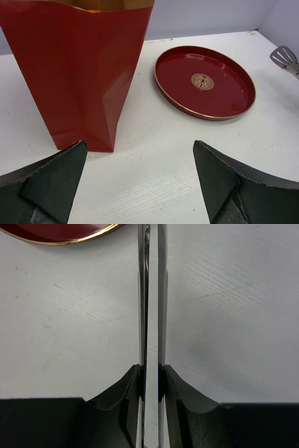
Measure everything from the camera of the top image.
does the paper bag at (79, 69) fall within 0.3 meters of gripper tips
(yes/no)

yes

